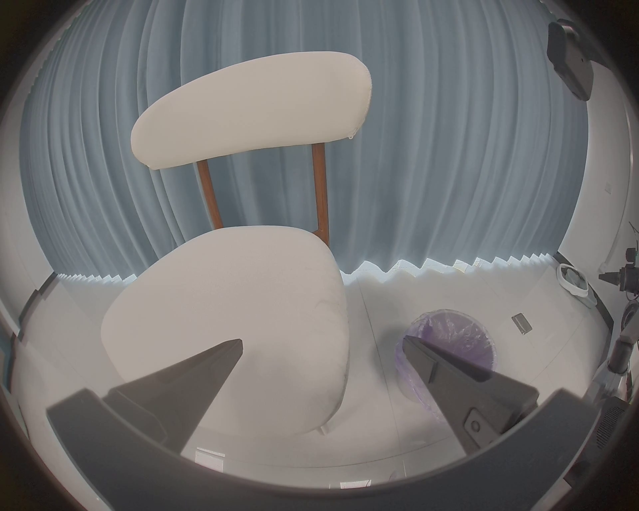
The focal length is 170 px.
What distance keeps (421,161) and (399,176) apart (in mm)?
140

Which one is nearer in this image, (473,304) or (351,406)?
(351,406)

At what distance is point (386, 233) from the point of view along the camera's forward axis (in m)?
0.730

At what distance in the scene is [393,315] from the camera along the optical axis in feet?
2.225

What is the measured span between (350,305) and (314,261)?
1.718 ft

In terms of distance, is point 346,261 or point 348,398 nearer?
point 348,398

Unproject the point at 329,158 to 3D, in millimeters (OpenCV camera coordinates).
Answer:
(33, -343, 553)

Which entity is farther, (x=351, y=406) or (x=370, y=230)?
(x=370, y=230)

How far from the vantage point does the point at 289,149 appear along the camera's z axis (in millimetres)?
513

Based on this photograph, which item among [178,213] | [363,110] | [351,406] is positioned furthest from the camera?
[178,213]

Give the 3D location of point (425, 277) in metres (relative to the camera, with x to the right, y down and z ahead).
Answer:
(0.570, 0.115, 0.844)

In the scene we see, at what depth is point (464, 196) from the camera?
0.651 m

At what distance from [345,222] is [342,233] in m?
0.053

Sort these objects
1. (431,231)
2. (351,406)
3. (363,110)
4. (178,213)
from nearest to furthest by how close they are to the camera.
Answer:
(363,110)
(351,406)
(178,213)
(431,231)

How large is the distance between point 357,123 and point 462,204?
30.33 inches

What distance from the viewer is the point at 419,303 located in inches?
28.12

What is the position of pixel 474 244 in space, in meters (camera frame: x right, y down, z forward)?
(0.893, -0.069, 0.791)

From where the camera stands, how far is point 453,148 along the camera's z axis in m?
0.500

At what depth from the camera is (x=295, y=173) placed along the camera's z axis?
0.556 meters

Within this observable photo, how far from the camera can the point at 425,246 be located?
77.6 centimetres

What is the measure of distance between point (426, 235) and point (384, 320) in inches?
17.68

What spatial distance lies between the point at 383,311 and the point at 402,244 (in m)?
0.365

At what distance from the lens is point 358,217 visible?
66.3 cm
